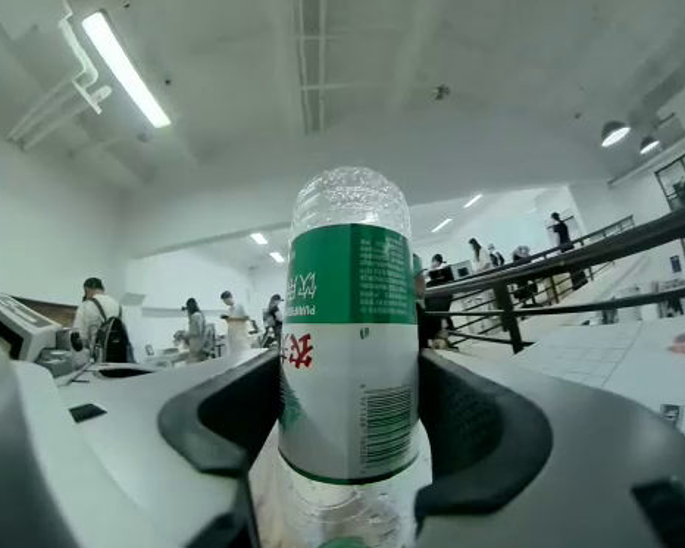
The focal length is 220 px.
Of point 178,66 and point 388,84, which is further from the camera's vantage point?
point 388,84

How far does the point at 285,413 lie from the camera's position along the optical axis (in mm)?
83

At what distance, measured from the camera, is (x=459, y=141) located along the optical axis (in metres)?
2.748

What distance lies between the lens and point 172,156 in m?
2.268

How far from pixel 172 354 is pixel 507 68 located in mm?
6140

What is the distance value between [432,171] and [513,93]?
195.5 centimetres

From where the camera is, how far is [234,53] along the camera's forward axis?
136.4 cm

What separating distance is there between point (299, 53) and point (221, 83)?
87.5cm

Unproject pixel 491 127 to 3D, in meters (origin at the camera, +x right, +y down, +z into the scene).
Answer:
(2.491, -2.365, 2.745)

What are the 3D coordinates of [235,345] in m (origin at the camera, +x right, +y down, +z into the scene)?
(-1.830, 1.277, 3.638)

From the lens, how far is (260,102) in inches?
80.18

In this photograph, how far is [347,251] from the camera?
82 millimetres

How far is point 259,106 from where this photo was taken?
209.2 centimetres

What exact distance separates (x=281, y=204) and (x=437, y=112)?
2753 millimetres

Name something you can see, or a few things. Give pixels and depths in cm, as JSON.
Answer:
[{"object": "bottle", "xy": [350, 340], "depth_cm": 7.5}]

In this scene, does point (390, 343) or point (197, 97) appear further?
point (197, 97)

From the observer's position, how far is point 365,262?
81 millimetres

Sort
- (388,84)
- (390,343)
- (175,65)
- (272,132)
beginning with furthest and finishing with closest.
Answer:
1. (272,132)
2. (388,84)
3. (175,65)
4. (390,343)
